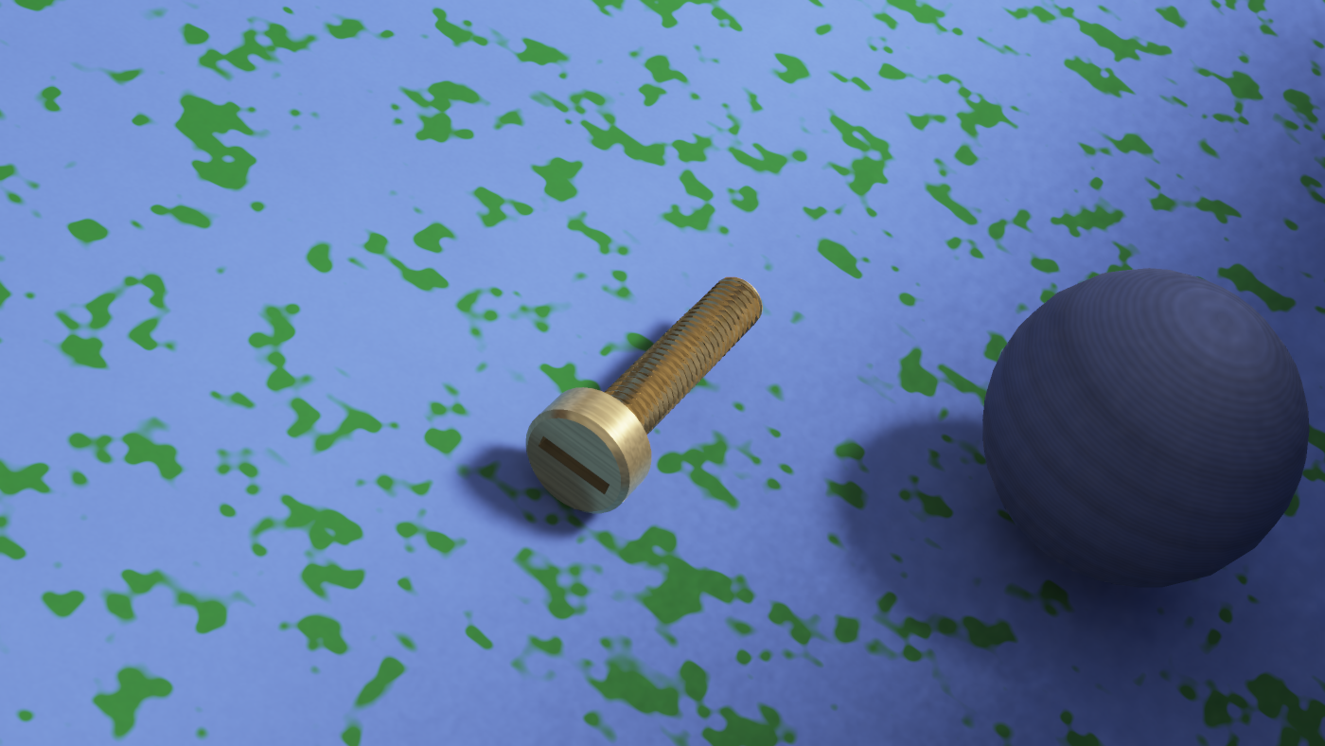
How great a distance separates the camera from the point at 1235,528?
276 millimetres

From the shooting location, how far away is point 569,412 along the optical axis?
26.5 cm

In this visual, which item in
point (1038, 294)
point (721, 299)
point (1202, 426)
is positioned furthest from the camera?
point (1038, 294)

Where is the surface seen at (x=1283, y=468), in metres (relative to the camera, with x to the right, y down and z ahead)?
(0.079, 0.012, 0.276)

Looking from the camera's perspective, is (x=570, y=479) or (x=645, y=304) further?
(x=645, y=304)

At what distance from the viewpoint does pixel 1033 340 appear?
0.283 meters

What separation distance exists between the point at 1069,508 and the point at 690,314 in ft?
0.186

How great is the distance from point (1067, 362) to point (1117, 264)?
8.1 cm

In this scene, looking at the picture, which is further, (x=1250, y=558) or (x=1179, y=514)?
(x=1250, y=558)

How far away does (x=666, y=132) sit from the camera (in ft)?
1.094

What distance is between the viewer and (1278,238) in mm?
374

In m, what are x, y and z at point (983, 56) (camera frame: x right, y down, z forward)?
(0.057, -0.056, 0.380)

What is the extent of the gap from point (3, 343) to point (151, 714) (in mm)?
54

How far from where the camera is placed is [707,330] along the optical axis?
28.9 centimetres

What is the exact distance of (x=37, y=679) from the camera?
9.09 inches

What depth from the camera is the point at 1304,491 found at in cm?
32.9

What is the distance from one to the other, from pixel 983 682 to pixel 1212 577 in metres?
0.049
